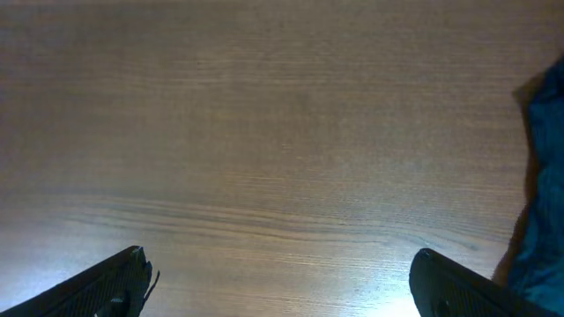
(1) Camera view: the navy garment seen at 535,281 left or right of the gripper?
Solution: right
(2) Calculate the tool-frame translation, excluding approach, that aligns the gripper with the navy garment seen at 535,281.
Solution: right by 25.4cm; down by 15.9cm
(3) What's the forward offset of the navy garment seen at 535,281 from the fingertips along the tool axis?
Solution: 13.7cm
